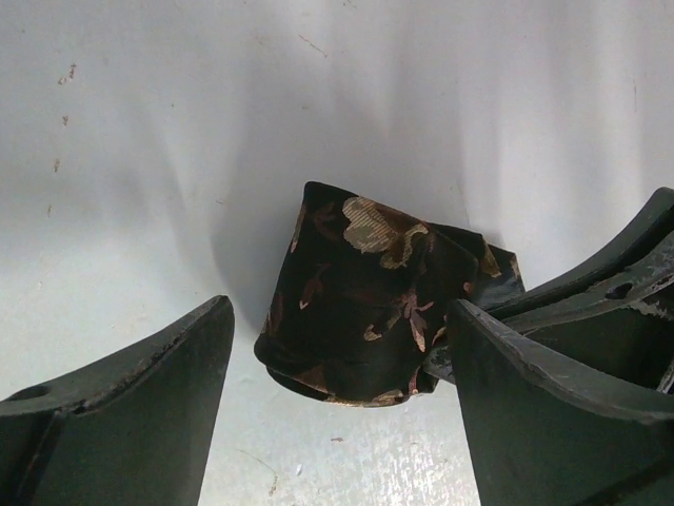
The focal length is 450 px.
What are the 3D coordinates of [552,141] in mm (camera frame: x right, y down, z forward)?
(142, -73, 294)

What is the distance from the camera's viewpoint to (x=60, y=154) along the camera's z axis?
5.94 inches

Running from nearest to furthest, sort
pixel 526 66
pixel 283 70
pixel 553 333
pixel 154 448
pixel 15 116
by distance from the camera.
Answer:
pixel 154 448
pixel 15 116
pixel 553 333
pixel 283 70
pixel 526 66

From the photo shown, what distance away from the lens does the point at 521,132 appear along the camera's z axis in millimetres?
277

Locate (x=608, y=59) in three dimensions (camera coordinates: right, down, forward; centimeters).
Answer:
(19.7, -14.0, 32.3)

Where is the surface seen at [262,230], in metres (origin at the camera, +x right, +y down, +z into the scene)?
(-0.031, -0.010, 0.192)

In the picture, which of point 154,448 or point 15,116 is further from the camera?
point 15,116

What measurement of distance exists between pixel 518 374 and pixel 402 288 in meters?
0.072

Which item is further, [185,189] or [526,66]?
[526,66]

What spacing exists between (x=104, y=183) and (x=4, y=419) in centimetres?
12.4

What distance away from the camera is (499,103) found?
26.4 cm

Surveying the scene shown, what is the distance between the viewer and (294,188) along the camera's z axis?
19.8cm

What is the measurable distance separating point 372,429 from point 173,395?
0.517ft

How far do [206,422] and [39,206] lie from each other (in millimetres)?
91

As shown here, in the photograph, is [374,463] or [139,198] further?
[374,463]

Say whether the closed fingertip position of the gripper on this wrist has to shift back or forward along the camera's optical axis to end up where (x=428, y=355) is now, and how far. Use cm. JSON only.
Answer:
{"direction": "forward", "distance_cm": 2.4}

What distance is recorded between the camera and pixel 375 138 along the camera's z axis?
218 millimetres

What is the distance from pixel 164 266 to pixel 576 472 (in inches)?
5.84

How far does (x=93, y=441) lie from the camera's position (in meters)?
0.068

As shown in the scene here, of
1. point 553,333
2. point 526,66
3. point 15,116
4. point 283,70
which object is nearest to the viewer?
point 15,116

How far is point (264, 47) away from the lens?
0.608 ft

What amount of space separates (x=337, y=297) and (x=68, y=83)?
11.4 centimetres

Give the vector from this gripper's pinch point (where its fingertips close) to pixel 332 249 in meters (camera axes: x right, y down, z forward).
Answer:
(-0.001, -0.019, 0.005)

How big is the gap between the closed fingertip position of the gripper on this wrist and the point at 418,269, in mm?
34

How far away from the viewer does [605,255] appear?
189 mm

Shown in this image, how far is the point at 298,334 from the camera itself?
155 mm

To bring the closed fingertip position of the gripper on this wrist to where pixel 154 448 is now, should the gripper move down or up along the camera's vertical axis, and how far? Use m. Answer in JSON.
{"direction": "down", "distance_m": 0.021}
